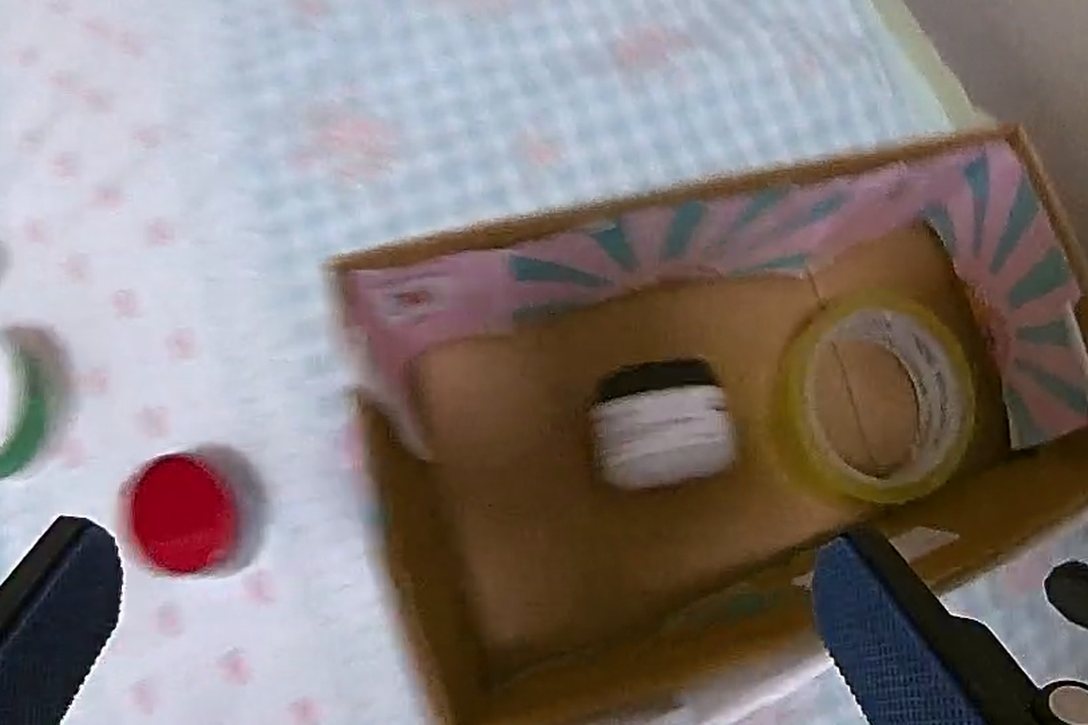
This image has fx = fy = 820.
(1) In a copy of this image mirrored top-to-bottom, is the white jar to the left or right of the red cap located at x=184, y=516?
Solution: right
(2) To widen the gap between the tape roll and the white jar, which way in the picture should the tape roll be slid, right or left?
Solution: right
(3) If a laser dot intended for the red cap located at x=184, y=516 fell on the tape roll, would the dot be off to the right or left of where it should be?
Solution: right
